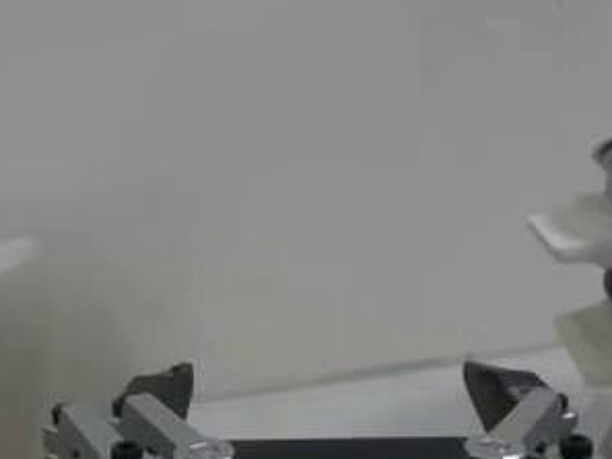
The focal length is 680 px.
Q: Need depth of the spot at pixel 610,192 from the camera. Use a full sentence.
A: The distance between the lens and the spot at pixel 610,192 is 13.0 in.
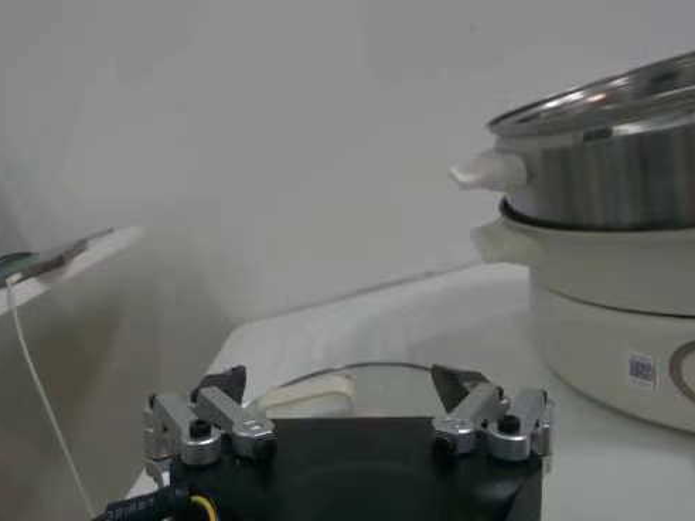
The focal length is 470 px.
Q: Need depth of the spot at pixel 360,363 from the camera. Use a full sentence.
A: The distance between the lens and the spot at pixel 360,363 is 20.6 in.
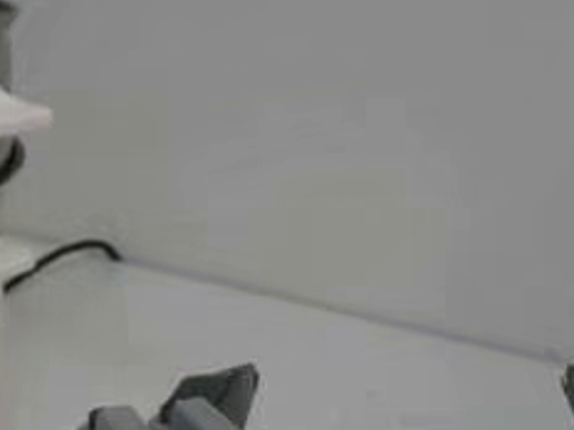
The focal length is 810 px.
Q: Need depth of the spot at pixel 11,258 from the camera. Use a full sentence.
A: The distance between the lens and the spot at pixel 11,258 is 13.9 in.
